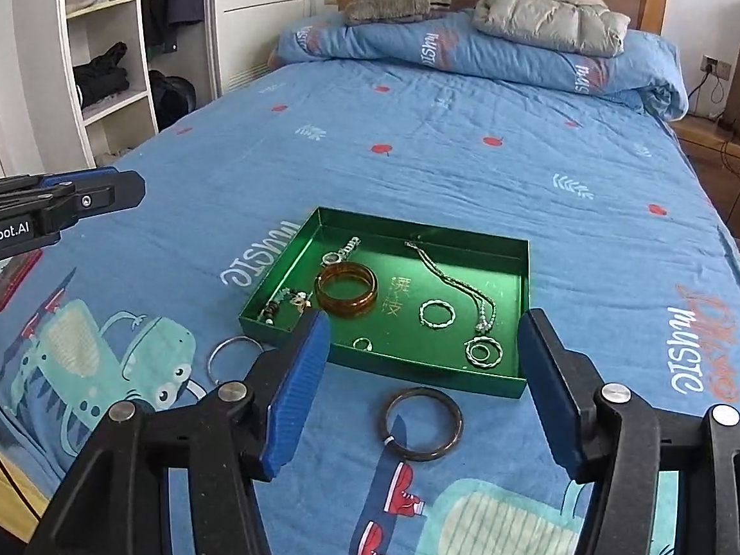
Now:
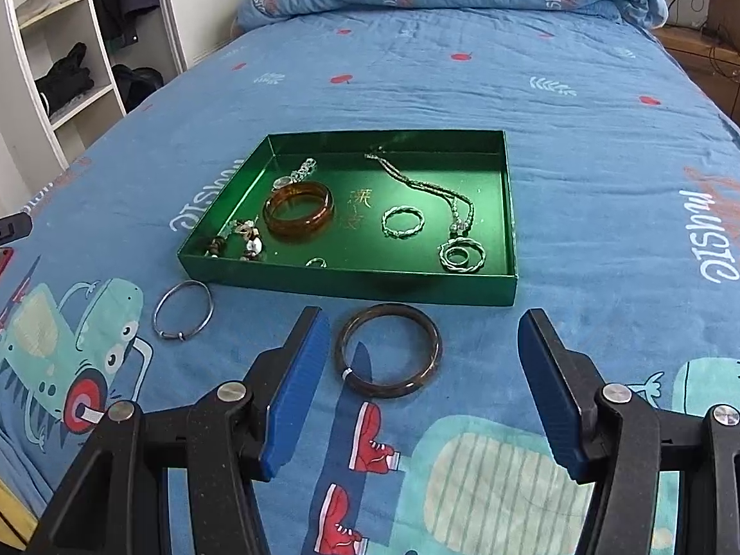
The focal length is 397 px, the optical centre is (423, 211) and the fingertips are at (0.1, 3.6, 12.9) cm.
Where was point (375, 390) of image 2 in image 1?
[409, 454]
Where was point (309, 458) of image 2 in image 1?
[352, 502]
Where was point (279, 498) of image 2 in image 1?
[325, 530]
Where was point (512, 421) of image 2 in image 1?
[510, 486]
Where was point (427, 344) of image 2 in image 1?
[452, 423]
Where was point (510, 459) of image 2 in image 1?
[505, 513]
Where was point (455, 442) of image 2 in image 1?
[466, 498]
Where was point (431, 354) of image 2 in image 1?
[455, 432]
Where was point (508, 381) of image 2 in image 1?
[510, 456]
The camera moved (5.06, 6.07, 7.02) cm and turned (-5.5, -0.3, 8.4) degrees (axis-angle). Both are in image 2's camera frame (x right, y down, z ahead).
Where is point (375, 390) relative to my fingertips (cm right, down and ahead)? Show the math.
In image 1: (409, 454)
Lens distortion: too large to triangulate
Estimated depth ≈ 24.2 cm
Right of the camera ≈ -3.2 cm
Down from the camera ≈ 11.8 cm
From the fingertips = (right, down, depth) − fingertips = (-3.2, 11.8, 24.2) − (0.1, 3.6, 12.9) = (-3.3, 8.2, 11.3) cm
Would the fingertips close on that exact spot? no
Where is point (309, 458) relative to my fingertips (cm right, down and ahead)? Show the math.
In image 1: (352, 502)
Lens distortion: too large to triangulate
Estimated depth ≈ 21.5 cm
Right of the camera ≈ -7.5 cm
Down from the camera ≈ 16.2 cm
From the fingertips = (right, down, depth) − fingertips = (-7.5, 16.2, 21.5) − (0.1, 3.6, 12.9) = (-7.6, 12.6, 8.6) cm
Would the fingertips close on that exact spot? no
